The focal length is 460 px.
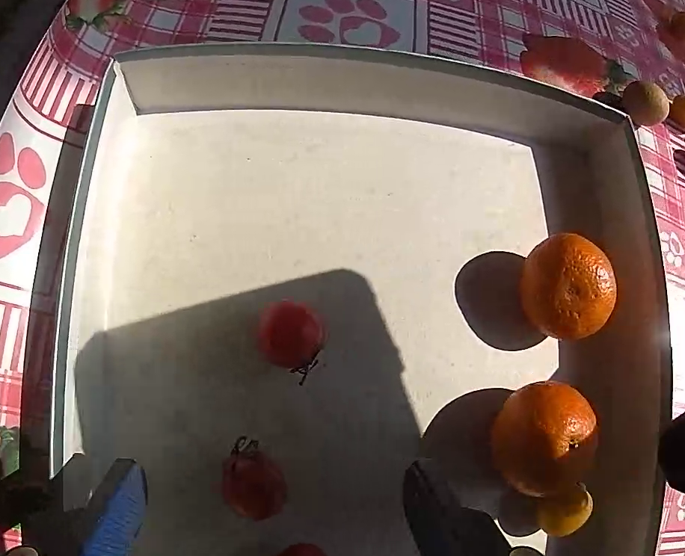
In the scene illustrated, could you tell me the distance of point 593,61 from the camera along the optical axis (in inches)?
8.66

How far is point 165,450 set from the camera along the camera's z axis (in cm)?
14.3

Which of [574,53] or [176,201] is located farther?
[574,53]

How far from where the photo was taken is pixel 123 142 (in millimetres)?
162

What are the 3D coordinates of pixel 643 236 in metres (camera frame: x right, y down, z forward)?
(0.124, -0.021, 0.160)

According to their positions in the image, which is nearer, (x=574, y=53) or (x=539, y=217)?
(x=539, y=217)

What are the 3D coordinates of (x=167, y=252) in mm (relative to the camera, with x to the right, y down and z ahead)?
(-63, -11, 161)

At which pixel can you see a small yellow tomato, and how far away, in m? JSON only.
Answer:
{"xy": [564, 511], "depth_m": 0.138}

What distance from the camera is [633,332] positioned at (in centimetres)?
16.2

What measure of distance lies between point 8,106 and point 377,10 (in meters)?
0.174

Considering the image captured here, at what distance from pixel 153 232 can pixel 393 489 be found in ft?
0.422

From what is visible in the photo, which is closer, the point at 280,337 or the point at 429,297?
the point at 280,337

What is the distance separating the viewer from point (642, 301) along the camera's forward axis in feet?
0.520

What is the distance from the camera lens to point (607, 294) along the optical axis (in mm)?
143

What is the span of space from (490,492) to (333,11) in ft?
0.735

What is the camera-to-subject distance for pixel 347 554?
141 mm

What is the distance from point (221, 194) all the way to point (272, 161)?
2.4 centimetres

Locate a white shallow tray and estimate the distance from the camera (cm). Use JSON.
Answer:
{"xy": [345, 75], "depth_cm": 16.5}

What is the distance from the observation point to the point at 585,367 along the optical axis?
170 millimetres
